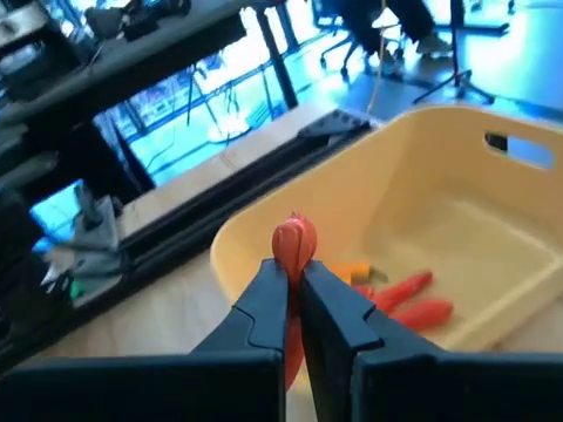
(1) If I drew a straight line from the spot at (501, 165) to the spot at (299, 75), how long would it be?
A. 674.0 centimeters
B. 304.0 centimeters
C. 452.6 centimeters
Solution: B
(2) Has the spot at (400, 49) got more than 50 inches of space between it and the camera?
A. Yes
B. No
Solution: A
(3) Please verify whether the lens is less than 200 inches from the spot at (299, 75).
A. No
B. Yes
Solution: B
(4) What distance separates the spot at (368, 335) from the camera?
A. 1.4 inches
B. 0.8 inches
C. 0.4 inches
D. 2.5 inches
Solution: D
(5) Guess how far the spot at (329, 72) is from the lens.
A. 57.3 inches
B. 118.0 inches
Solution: B
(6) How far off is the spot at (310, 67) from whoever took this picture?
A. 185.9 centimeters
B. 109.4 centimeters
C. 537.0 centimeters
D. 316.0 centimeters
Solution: D
